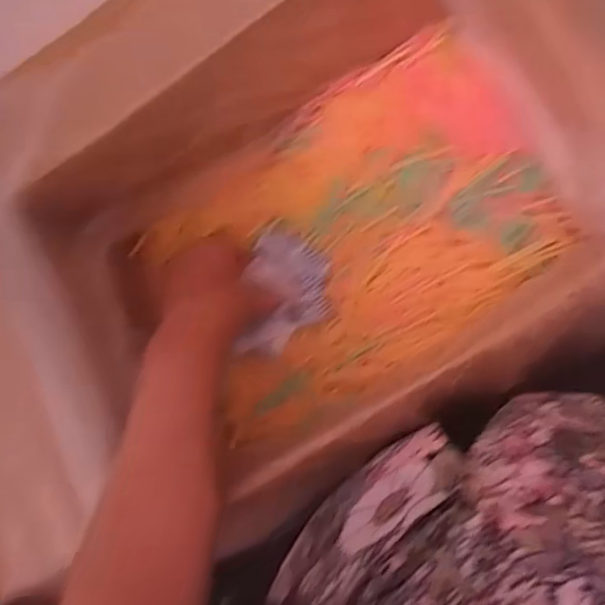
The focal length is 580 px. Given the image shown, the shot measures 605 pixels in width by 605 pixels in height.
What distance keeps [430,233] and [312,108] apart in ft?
0.531

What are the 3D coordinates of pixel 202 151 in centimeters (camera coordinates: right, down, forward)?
(-8.3, -13.6, 52.3)

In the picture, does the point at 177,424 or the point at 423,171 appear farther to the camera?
the point at 423,171

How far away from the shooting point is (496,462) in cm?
32.3

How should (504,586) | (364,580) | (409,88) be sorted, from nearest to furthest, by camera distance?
1. (504,586)
2. (364,580)
3. (409,88)

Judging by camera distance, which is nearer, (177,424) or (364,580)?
(364,580)

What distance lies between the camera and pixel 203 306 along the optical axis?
0.424 meters

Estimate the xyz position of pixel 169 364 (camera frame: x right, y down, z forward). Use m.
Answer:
(-0.078, 0.036, 0.392)

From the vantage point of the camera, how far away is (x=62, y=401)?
45.0 centimetres

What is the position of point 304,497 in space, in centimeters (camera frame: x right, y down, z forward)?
(0.7, 13.5, 43.0)

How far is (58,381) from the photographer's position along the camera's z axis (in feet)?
1.455

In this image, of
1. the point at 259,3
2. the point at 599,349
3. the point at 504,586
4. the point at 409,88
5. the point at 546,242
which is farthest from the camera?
the point at 409,88

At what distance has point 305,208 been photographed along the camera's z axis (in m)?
0.561

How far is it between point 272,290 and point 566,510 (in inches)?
13.14

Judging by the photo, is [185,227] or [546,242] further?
[185,227]

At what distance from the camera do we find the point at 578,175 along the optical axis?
329mm

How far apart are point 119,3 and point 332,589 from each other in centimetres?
40.1

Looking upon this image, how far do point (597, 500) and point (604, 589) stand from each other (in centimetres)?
7.1

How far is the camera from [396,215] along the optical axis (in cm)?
51.4

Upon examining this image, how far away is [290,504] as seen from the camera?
439mm

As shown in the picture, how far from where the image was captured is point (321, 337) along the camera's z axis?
0.533 meters

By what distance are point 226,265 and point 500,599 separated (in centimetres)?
29.6

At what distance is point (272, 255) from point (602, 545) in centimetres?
38.1
